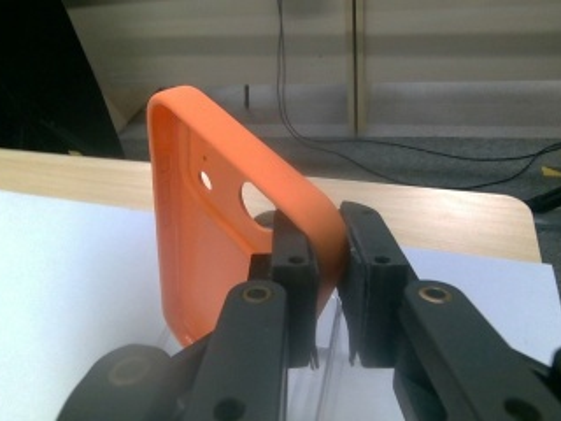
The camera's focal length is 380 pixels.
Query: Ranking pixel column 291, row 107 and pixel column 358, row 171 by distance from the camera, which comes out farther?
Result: pixel column 291, row 107
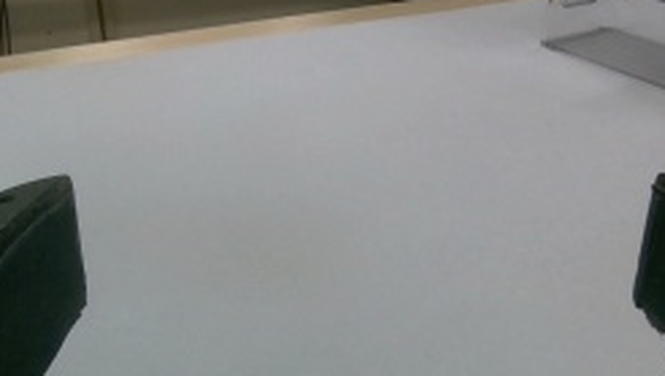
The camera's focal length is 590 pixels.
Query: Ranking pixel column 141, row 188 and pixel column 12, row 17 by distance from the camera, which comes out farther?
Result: pixel column 12, row 17
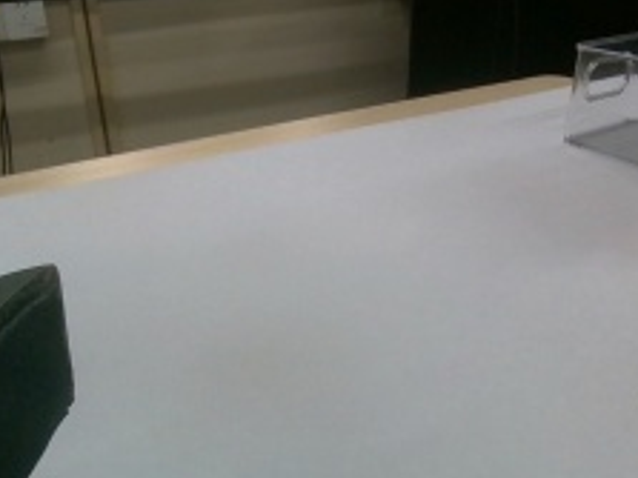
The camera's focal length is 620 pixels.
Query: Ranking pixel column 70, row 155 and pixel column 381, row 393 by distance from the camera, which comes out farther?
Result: pixel column 70, row 155
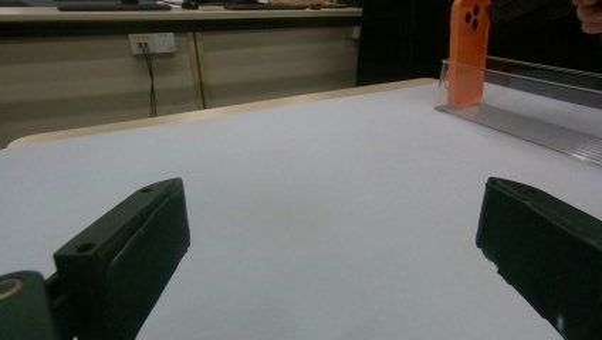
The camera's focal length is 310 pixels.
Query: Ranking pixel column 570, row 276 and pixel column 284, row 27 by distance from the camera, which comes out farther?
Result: pixel column 284, row 27
